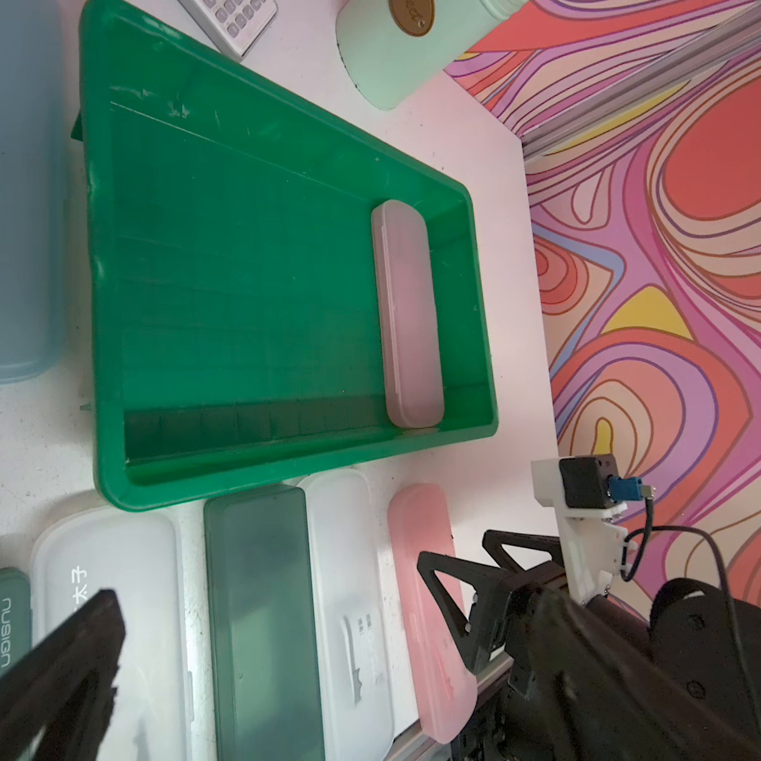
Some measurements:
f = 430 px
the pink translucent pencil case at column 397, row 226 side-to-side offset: Right: 7.4 cm.
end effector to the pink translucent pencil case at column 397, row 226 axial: 38.5 cm.
